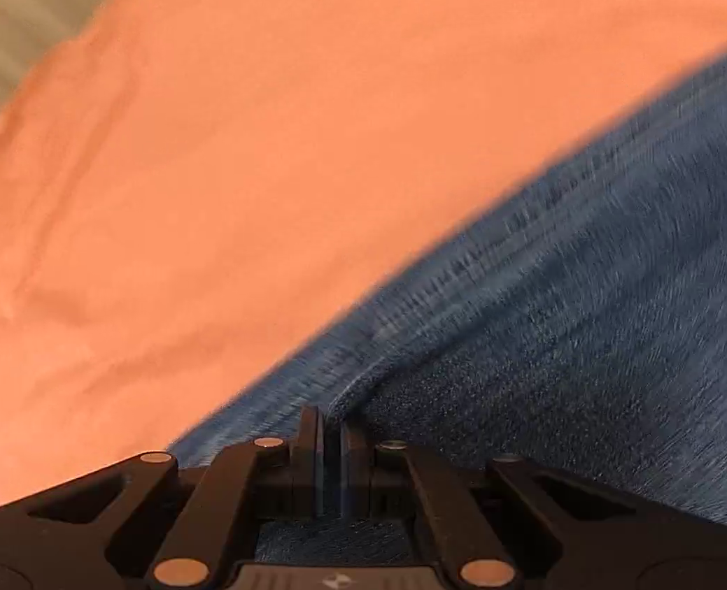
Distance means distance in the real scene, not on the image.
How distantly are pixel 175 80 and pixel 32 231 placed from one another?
0.184 metres

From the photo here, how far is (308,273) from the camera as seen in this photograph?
0.232 meters

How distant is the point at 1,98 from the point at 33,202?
88.4cm

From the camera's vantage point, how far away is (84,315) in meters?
0.301

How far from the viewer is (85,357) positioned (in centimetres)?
28.4

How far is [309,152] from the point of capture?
0.263 m

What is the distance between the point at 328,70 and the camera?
28.4cm

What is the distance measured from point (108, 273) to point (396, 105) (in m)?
0.203

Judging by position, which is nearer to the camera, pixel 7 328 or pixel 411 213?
pixel 411 213

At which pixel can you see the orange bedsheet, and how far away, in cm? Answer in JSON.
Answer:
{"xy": [334, 74], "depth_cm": 28.0}

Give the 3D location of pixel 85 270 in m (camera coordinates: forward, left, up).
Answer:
(0.322, 0.187, 0.017)

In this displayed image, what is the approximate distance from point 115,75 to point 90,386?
335mm

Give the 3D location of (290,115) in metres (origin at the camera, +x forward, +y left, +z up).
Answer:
(0.283, 0.040, 0.101)

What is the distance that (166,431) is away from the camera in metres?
0.232

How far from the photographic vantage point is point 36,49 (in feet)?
3.103

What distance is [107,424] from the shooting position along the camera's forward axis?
251 mm

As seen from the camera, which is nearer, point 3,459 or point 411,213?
point 411,213

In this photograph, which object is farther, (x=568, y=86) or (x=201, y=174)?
(x=201, y=174)

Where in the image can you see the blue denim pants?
(648,284)
